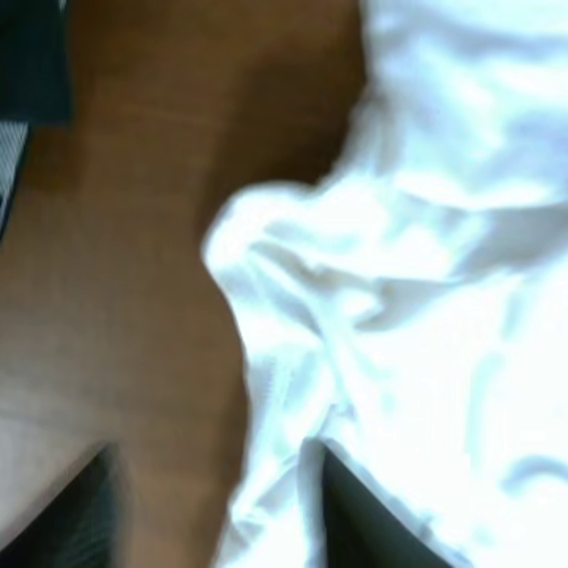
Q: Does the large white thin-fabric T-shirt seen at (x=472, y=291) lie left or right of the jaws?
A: Right, I think.
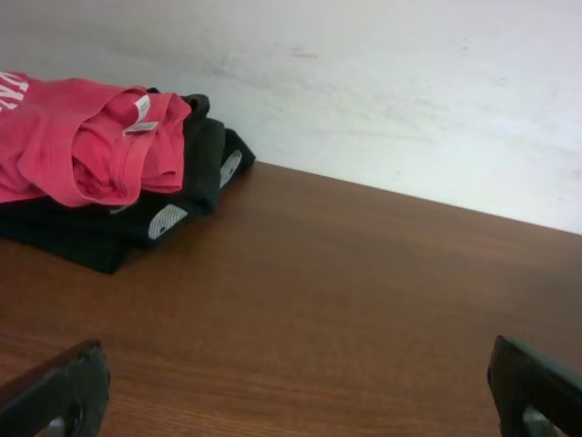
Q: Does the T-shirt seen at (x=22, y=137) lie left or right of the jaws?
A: Left, I think.
